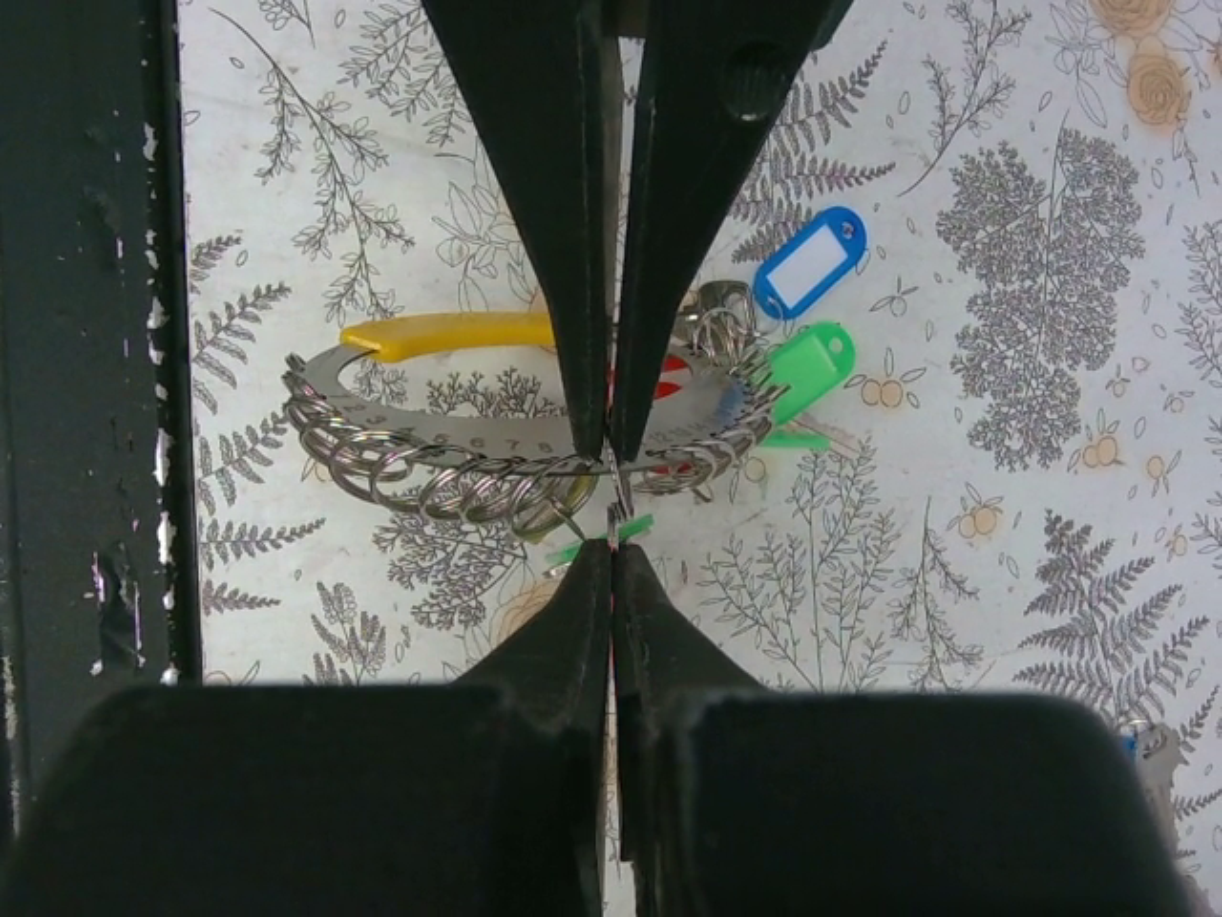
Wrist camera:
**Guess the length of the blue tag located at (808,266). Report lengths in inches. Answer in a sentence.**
Measured end to end, the blue tag located at (808,266) is approximately 1.8 in.

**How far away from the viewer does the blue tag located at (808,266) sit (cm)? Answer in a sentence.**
From the viewpoint of this photo, the blue tag located at (808,266) is 25.0 cm away.

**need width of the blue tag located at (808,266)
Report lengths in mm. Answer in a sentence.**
A gripper closing on the blue tag located at (808,266) needs an opening of about 21 mm.

